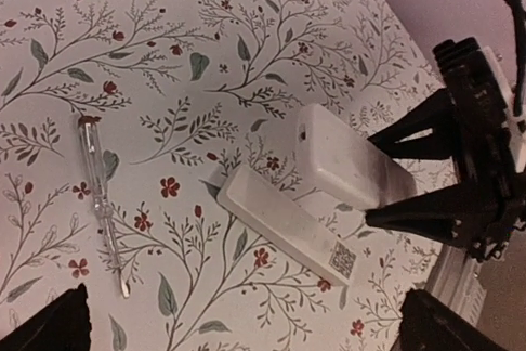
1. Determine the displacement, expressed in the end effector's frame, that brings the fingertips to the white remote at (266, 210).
Right 0.7 inches, down 3.8 inches and forward 6.7 inches.
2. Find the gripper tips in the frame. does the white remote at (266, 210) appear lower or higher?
Higher.
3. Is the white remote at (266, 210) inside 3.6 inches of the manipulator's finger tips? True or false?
False.
